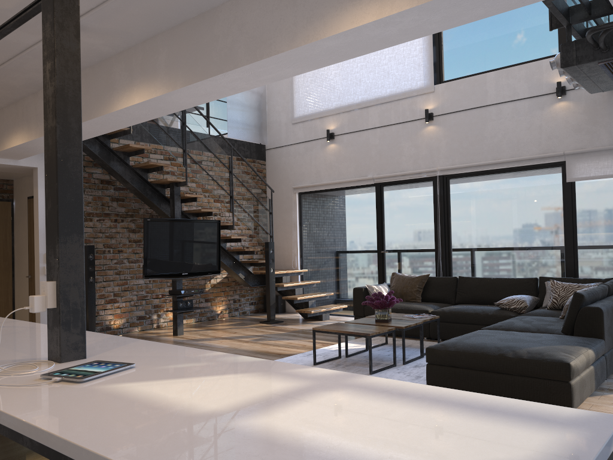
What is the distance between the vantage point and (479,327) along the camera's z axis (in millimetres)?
5683

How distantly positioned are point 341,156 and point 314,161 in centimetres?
55

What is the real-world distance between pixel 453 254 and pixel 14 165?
5647mm

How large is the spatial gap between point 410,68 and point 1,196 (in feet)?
20.3

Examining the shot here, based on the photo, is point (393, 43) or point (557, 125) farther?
point (557, 125)

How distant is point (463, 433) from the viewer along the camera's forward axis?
1.09 meters

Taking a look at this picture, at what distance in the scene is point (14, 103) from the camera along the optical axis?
5433mm

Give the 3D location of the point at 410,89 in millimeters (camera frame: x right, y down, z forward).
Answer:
(1490, -2118, 7569)

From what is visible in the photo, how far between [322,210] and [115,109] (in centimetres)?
488

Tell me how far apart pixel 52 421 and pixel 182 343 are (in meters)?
5.23

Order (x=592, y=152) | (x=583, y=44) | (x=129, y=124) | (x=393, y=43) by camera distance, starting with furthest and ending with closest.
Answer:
(x=592, y=152), (x=129, y=124), (x=583, y=44), (x=393, y=43)

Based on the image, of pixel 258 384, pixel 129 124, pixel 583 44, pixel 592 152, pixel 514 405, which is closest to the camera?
pixel 514 405

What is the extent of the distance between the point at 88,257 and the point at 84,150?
1300 mm

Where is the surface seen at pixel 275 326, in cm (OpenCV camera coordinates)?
(-44, 125, 750)

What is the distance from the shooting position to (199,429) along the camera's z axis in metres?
1.16

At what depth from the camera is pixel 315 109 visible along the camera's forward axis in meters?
8.70

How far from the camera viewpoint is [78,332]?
1.96 metres

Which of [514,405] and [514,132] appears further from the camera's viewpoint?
[514,132]

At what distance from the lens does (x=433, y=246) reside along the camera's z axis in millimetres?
7462

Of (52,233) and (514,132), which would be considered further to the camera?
(514,132)

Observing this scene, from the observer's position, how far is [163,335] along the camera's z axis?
7.01m

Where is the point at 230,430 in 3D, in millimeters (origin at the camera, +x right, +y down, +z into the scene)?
(-164, 417, 1148)

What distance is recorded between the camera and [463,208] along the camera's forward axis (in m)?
7.18
